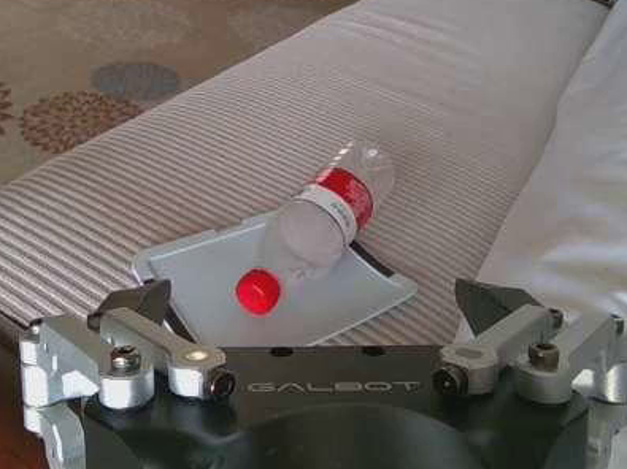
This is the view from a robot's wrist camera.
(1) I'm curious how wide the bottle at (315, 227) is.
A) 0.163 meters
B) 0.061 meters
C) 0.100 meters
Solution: B)
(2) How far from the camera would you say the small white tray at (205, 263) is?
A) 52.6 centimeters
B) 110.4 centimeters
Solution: A)
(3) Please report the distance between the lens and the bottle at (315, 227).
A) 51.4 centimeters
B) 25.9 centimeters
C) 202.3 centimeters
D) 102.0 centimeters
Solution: A)
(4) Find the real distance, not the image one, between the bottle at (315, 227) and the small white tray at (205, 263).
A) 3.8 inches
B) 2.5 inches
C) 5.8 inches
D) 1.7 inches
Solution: A)
